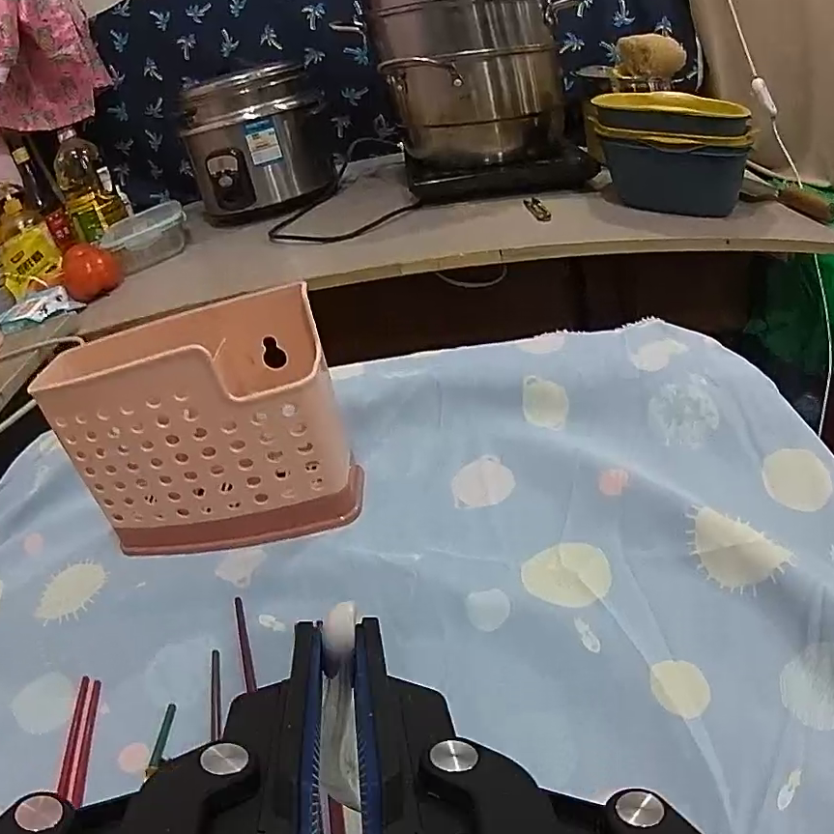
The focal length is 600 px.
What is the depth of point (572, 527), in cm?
33.8
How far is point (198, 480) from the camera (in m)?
0.375
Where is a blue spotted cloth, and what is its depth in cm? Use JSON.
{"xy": [601, 539], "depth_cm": 32.3}
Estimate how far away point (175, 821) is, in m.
0.063
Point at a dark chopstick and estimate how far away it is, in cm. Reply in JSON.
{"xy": [246, 657], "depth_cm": 32.9}
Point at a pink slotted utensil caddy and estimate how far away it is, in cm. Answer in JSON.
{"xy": [198, 426], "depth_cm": 34.8}
